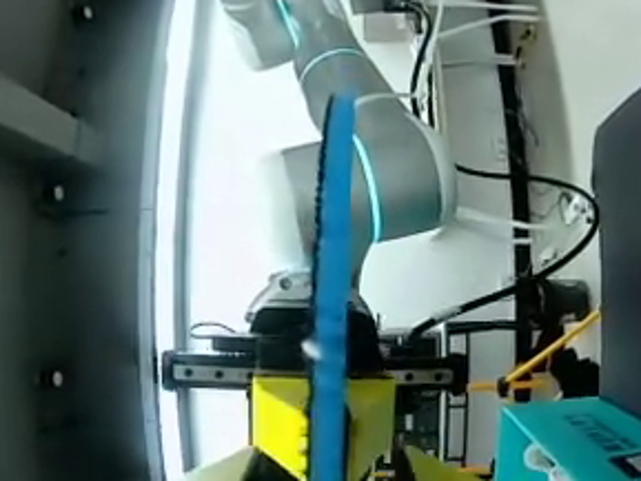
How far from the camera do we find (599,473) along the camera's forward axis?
32.3 centimetres

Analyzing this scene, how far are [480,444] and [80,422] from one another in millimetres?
2949

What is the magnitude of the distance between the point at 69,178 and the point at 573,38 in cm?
346.0

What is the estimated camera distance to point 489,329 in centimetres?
286.1

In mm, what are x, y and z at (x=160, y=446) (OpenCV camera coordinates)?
(-1107, 1394, 2843)

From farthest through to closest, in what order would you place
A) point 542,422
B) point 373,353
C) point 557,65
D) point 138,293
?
point 138,293, point 557,65, point 542,422, point 373,353

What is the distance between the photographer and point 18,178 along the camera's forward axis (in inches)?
104.98

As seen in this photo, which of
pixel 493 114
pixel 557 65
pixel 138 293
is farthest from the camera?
pixel 493 114

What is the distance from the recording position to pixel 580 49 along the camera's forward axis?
2027mm

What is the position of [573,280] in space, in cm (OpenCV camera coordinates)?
(134.7, 19.2, 222.6)

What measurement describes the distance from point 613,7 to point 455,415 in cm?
264.1

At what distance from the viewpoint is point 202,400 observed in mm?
3250

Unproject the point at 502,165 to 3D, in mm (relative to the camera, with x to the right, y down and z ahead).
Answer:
(1309, -564, 3178)

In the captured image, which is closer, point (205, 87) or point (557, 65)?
point (557, 65)

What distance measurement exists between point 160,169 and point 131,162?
0.29m

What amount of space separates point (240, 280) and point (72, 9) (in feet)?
8.40

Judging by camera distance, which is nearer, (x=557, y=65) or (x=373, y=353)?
(x=373, y=353)

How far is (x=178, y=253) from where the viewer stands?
3.30m

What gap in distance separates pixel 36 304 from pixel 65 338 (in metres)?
0.38

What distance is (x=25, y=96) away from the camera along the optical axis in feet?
7.44

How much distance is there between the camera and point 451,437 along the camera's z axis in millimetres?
2906

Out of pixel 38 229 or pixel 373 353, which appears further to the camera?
pixel 38 229

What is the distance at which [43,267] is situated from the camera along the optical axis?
2913 mm
